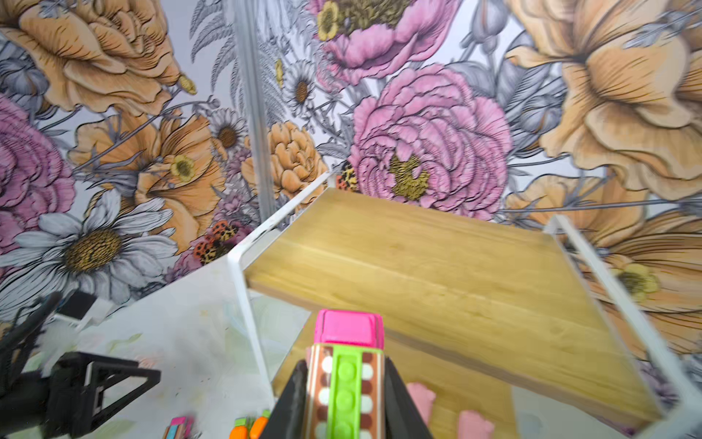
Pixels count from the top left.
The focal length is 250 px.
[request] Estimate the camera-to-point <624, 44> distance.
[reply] 294 mm
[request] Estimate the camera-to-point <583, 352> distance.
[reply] 170 mm
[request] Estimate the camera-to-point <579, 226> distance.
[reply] 380 mm
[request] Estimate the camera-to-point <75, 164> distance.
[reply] 481 mm
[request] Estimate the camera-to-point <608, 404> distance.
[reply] 144 mm
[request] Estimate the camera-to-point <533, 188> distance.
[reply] 398 mm
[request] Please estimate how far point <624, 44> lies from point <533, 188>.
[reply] 179 mm
